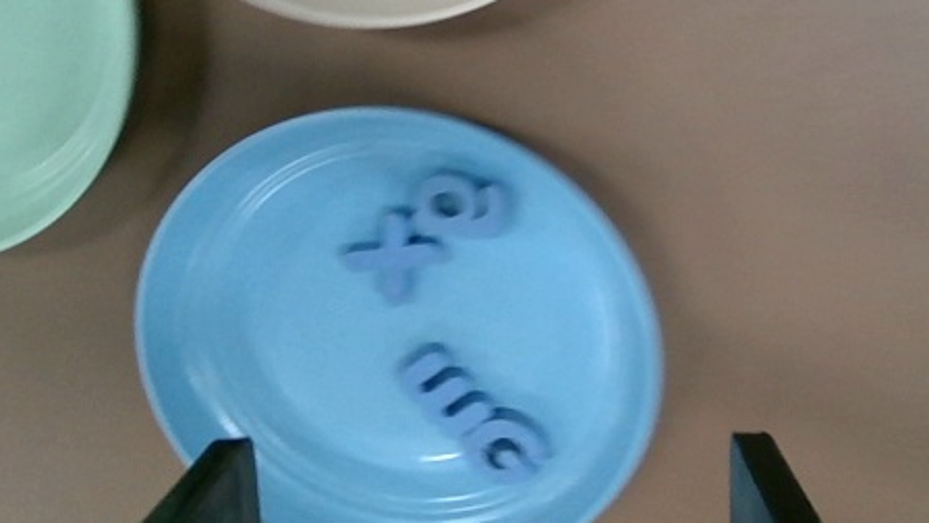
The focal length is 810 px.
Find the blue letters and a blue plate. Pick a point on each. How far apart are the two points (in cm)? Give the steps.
Blue letters: pixel (428, 233), depth ≈ 30.0 cm
Blue plate: pixel (237, 279), depth ≈ 30.6 cm
Gap in the image plane ≈ 7.6 cm
Depth gap = 30.6 - 30.0 = 0.6 cm
Straight-line distance = sqrt(gap in the image plane^2 + depth gap^2) = sqrt(7.6^2 + 0.6^2) = 7.6 cm
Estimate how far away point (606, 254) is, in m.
0.291
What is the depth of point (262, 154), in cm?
27.6
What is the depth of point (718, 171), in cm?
29.2
